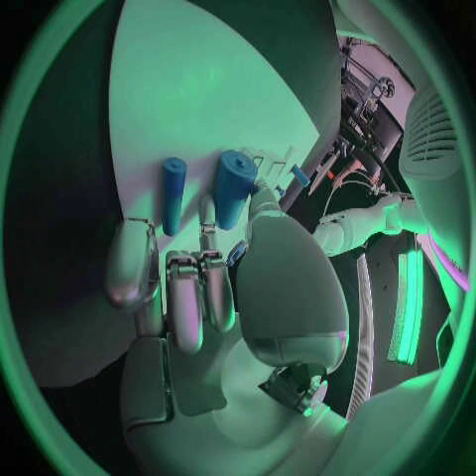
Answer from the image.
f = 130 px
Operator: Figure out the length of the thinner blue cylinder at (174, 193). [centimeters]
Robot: 5.0
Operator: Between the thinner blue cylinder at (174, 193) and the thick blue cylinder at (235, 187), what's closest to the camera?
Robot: thinner blue cylinder
